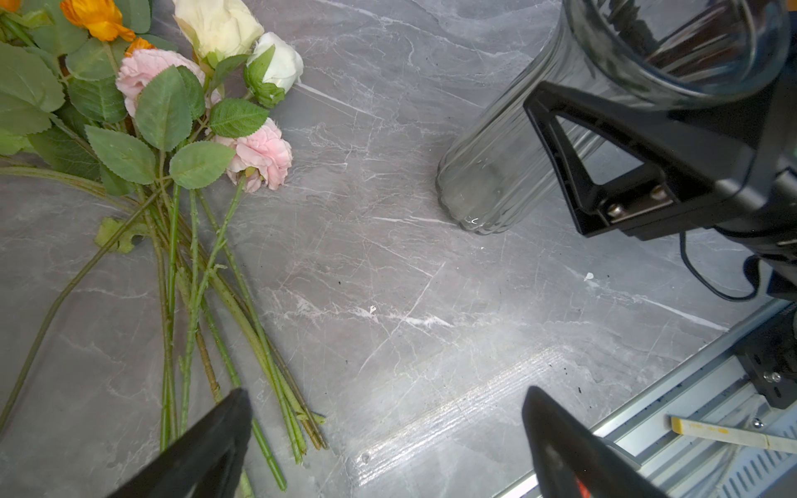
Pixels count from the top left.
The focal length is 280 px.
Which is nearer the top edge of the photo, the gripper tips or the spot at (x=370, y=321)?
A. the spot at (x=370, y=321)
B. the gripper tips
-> A
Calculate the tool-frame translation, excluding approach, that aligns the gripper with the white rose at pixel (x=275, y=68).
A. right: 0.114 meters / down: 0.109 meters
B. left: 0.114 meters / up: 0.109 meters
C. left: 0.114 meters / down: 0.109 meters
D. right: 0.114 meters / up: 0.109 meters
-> B
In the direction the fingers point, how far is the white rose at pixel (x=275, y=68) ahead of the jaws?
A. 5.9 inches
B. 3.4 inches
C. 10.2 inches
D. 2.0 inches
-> C
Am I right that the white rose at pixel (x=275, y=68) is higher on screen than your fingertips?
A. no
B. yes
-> B
